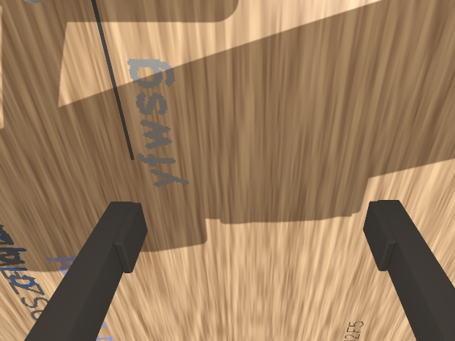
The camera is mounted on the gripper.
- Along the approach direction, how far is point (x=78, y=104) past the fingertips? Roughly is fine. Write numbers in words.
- Sixteen millimetres.
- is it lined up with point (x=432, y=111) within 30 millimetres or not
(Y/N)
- N.
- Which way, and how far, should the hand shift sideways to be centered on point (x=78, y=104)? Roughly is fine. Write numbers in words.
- Left by fifty-three millimetres.
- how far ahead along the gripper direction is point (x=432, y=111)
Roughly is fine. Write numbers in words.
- Thirteen millimetres.
